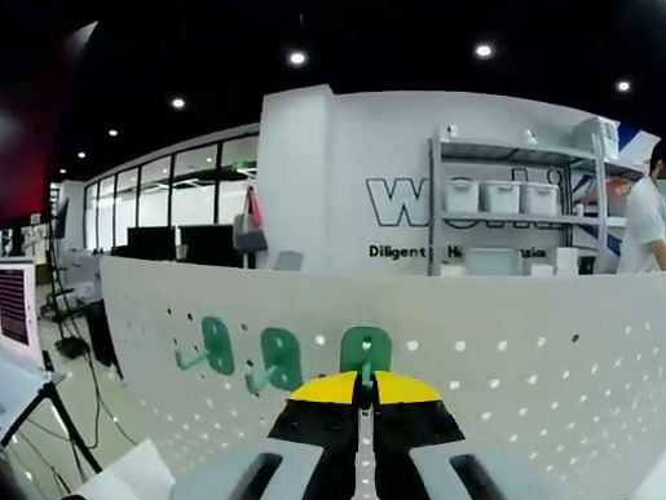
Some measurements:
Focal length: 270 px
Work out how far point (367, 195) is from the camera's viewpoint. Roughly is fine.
About 254 cm from the camera.

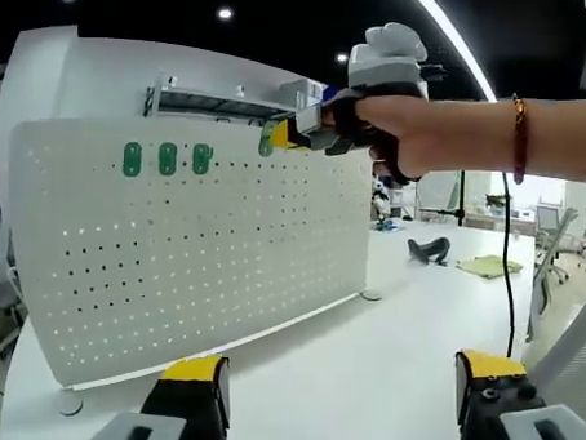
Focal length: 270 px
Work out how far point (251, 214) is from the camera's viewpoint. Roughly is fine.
About 44 cm from the camera.

